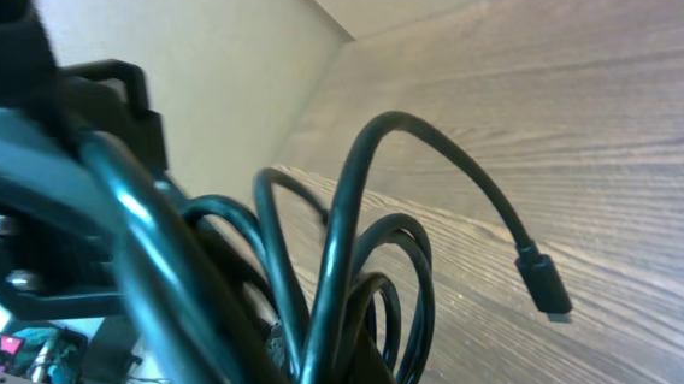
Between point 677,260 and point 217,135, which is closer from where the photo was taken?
point 677,260

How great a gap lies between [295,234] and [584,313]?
1.670 feet

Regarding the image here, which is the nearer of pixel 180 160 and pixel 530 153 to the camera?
pixel 530 153

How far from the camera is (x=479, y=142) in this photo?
50.2 cm

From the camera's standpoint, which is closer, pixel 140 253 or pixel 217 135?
pixel 140 253

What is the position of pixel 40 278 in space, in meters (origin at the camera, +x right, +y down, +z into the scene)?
(-0.089, 0.026, 0.112)

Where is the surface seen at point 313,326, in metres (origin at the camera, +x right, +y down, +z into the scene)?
(-0.005, 0.024, 0.069)

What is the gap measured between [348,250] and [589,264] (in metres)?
0.334

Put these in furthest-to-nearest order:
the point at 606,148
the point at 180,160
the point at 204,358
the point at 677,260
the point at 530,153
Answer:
the point at 180,160, the point at 530,153, the point at 606,148, the point at 677,260, the point at 204,358

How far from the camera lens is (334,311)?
0.233 feet

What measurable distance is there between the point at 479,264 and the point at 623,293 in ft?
0.430

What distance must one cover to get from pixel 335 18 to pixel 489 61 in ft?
1.744

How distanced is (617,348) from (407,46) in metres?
0.638

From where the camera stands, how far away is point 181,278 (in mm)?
59

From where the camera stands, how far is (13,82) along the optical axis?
11.2 centimetres

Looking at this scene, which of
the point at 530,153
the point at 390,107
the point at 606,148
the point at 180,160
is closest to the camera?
the point at 606,148

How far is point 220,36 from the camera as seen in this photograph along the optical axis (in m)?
0.902

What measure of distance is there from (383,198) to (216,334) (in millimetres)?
542

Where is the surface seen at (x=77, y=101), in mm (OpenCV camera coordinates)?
(-82, -28, 119)

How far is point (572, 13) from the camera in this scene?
493 millimetres

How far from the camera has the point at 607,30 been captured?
0.442 m

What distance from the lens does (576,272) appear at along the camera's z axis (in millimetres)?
338

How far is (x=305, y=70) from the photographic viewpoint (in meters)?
1.013
